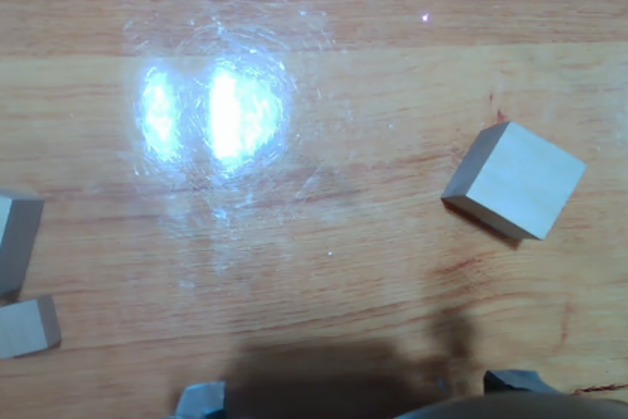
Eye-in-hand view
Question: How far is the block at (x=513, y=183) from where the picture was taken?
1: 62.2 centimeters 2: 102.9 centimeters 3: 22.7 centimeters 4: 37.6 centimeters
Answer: 4

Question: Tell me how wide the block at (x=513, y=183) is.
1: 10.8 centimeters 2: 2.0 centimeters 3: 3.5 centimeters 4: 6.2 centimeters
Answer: 4

